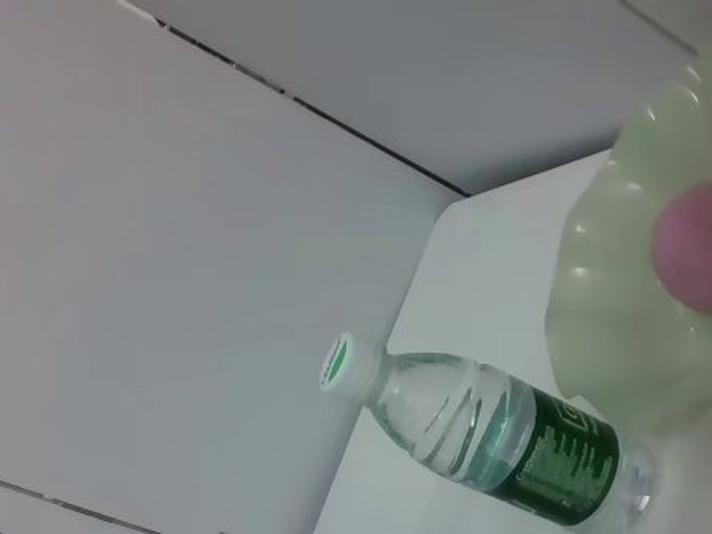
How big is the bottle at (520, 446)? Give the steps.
True span ≈ 17.8 cm
Edges: (327, 354), (645, 507)
Apparent span = √((645 − 327)² + (507 − 354)²) = 353 px
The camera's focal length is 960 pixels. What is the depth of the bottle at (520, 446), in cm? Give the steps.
Depth = focal length × true span ÷ apparent span = 960 × 17.8 ÷ 353 = 48.4 cm
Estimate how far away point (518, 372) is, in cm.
65.7
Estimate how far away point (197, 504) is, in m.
0.845
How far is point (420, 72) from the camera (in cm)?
69.9
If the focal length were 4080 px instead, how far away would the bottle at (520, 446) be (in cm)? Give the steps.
Depth = focal length × true span ÷ apparent span = 4080 × 17.8 ÷ 353 = 205.7 cm
